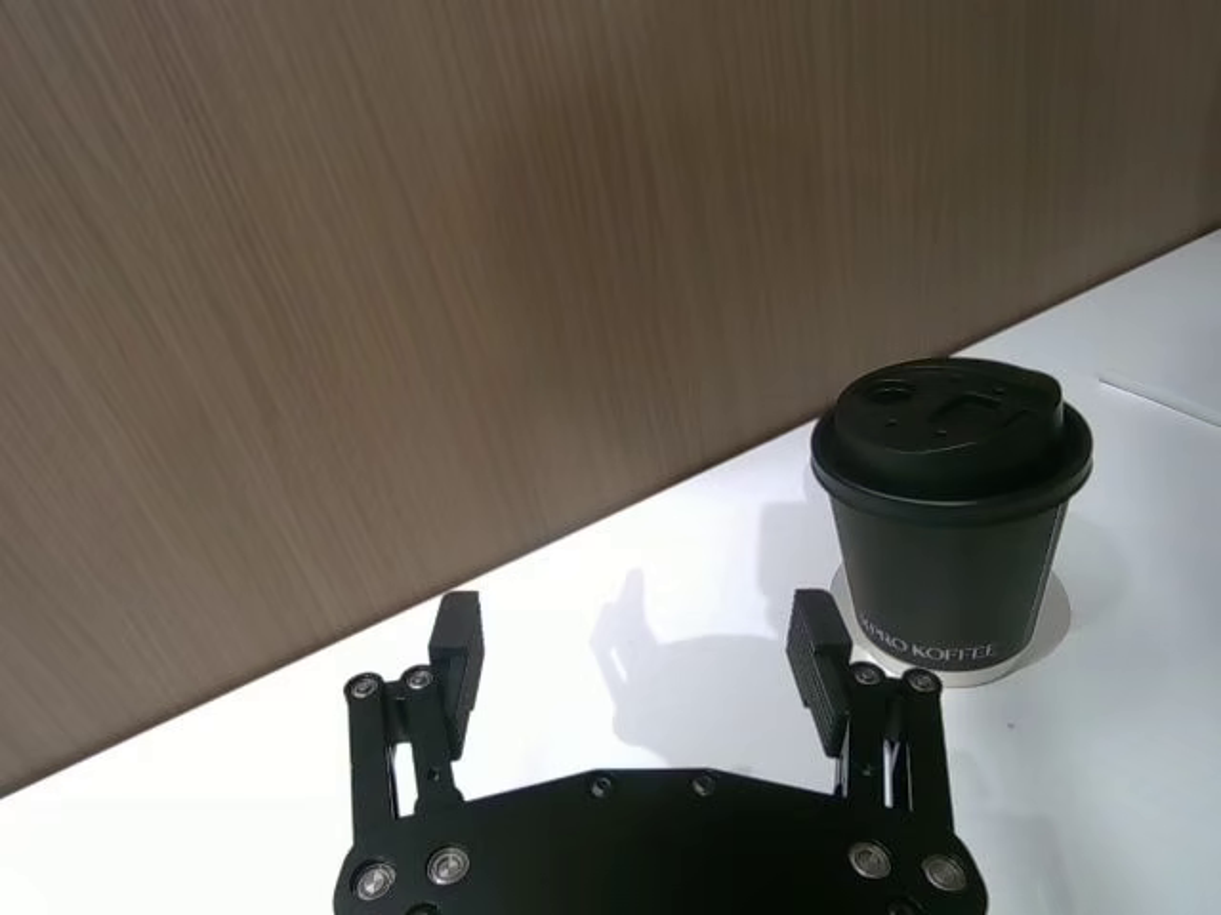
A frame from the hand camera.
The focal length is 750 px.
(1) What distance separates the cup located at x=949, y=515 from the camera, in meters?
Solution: 0.224 meters
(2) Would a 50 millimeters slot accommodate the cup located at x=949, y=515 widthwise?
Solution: No
